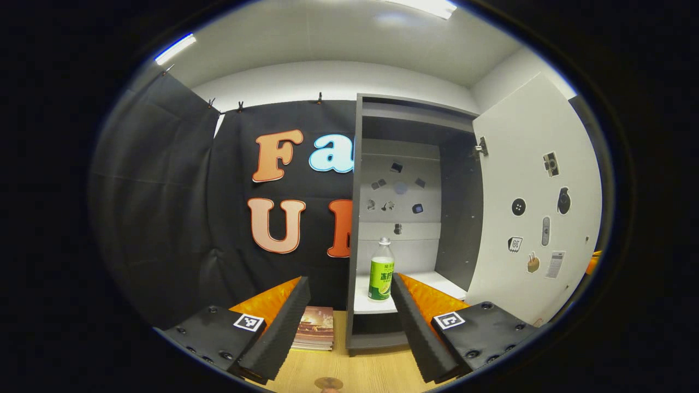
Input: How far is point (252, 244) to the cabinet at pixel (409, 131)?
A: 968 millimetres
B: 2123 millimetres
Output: A
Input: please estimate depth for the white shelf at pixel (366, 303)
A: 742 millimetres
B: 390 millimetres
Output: B
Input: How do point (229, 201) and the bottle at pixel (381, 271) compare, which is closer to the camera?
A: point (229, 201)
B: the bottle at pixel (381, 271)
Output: B
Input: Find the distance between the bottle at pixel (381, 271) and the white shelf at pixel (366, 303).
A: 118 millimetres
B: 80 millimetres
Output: A
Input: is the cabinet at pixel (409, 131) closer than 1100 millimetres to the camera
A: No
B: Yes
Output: B
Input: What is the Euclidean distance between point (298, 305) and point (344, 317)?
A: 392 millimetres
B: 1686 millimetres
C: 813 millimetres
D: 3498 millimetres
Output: C
